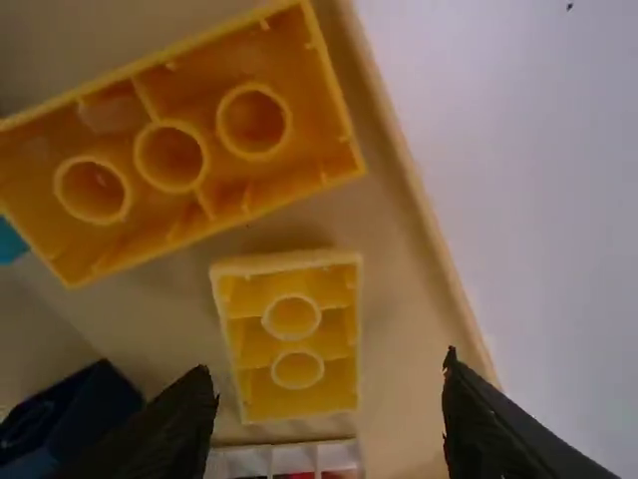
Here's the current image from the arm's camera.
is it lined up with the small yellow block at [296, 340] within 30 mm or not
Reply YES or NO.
YES
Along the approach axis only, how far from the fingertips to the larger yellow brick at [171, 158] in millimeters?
roughly 6 mm
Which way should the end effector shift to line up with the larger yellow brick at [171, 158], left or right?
left
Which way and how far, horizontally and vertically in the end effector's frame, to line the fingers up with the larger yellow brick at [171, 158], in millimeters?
left 31 mm, up 54 mm
